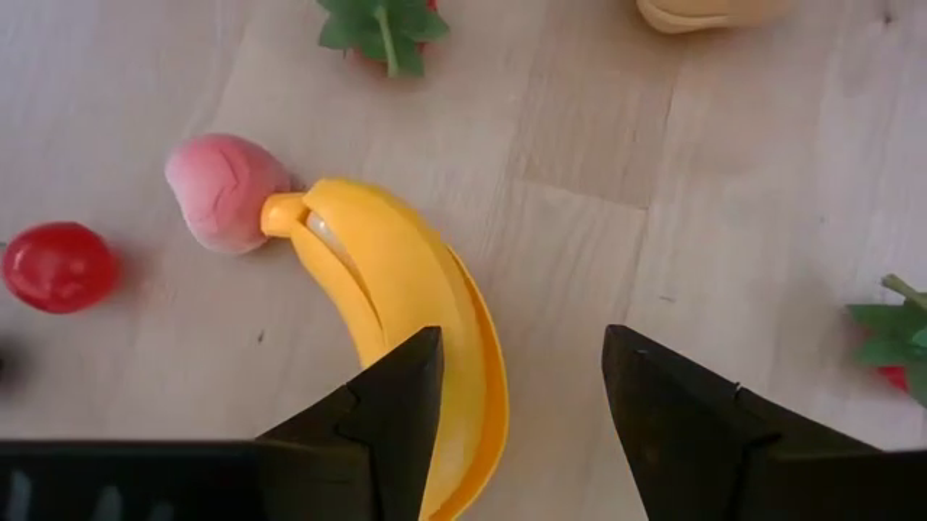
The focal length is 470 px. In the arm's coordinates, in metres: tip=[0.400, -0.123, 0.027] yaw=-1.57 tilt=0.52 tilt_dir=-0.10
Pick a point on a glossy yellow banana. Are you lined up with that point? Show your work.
Glossy yellow banana: pixel (399, 303)
Going straight down, the gripper lands at: (504, 347)
Error right in the picture ≈ -0.026 m
Error up in the picture ≈ 0.010 m
Picture right, in the arm's axes = (cos(yaw), sin(yaw)) = (cos(-1.57), sin(-1.57)) = (0.001, -1.000)
Picture up, in the arm's axes = (-sin(yaw), cos(yaw)) = (1.000, 0.001)
Move = error right × picture right + error up × picture up = -0.026 × (0.001, -1.000) + 0.010 × (1.000, 0.001) = (0.010, 0.026) m
New position = tip + move = (0.400, -0.123) + (0.010, 0.026) = (0.410, -0.097) m
Length of the move = √(0.010² + 0.026²) = 0.028 m
Lined up (within 0.02 m)? 0.028 ≥ 0.02, so no
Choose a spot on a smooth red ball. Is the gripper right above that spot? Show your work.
Smooth red ball: pixel (58, 267)
Going straight down, the gripper lands at: (504, 347)
Error right in the picture ≈ -0.116 m
Error up in the picture ≈ 0.020 m
Picture right, in the arm's axes = (cos(yaw), sin(yaw)) = (cos(-1.57), sin(-1.57)) = (0.001, -1.000)
Picture up, in the arm's axes = (-sin(yaw), cos(yaw)) = (1.000, 0.001)
Move = error right × picture right + error up × picture up = -0.116 × (0.001, -1.000) + 0.020 × (1.000, 0.001) = (0.020, 0.116) m
New position = tip + move = (0.400, -0.123) + (0.020, 0.116) = (0.420, -0.007) m
Length of the move = √(0.020² + 0.116²) = 0.118 m
Lined up (within 0.02 m)? 0.118 ≥ 0.02, so no
